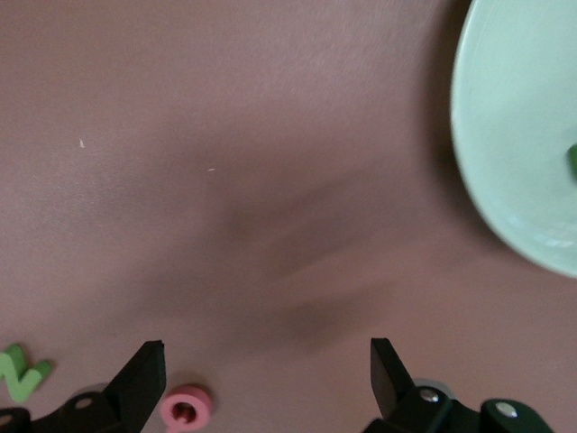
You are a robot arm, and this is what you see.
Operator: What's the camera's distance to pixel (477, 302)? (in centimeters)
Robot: roughly 20.9 centimeters
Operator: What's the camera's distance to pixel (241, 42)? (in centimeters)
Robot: roughly 16.7 centimeters
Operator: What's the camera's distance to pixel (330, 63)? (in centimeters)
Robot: roughly 17.0 centimeters
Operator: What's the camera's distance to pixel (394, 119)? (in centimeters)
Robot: roughly 17.7 centimeters
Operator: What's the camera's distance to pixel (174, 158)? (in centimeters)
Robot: roughly 18.5 centimeters
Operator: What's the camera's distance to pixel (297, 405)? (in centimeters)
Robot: roughly 23.6 centimeters
